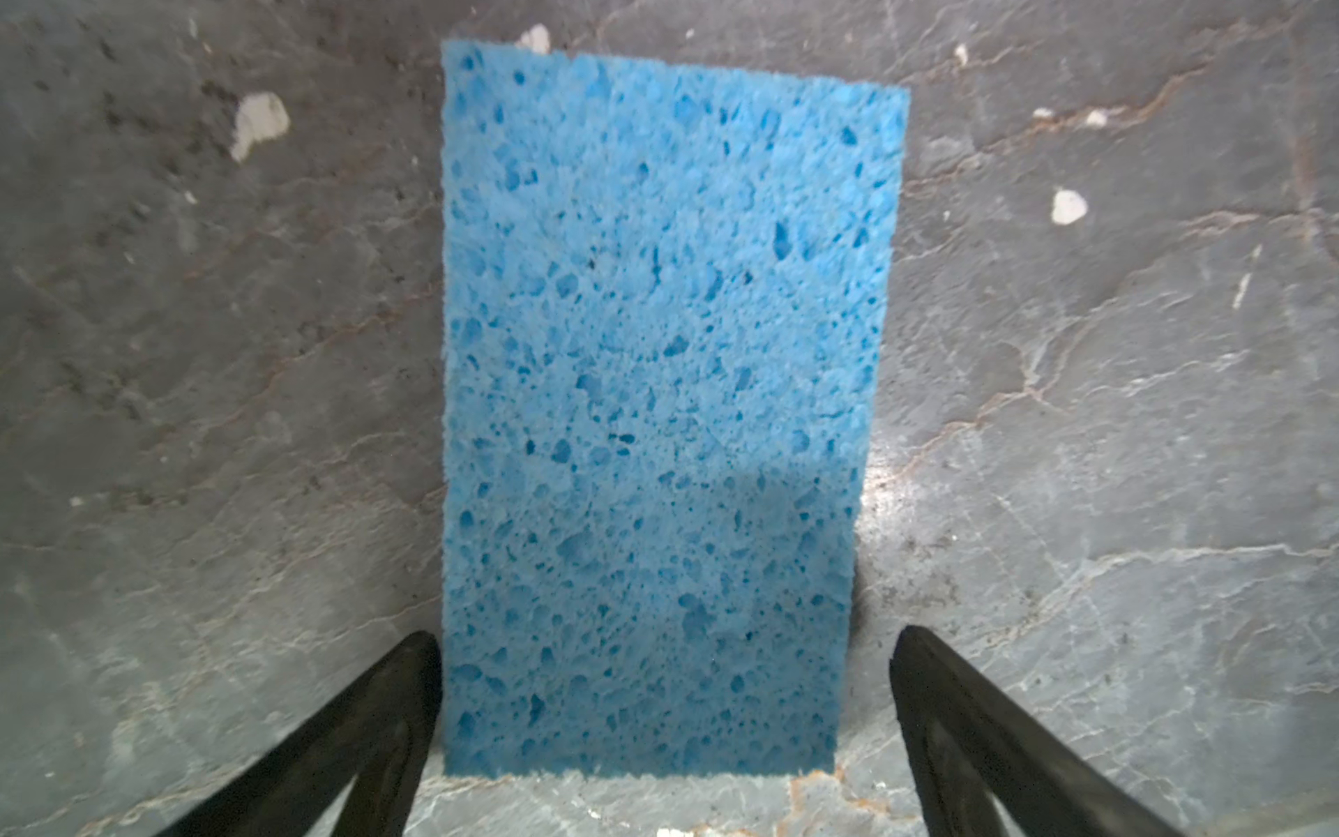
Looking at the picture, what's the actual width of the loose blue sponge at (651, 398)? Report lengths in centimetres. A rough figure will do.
7 cm
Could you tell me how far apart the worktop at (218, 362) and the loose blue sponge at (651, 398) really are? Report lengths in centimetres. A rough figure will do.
9 cm
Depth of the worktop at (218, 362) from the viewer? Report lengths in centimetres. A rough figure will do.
9 cm
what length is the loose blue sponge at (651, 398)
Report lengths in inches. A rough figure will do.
5 in
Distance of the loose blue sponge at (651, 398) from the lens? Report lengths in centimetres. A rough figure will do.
8 cm
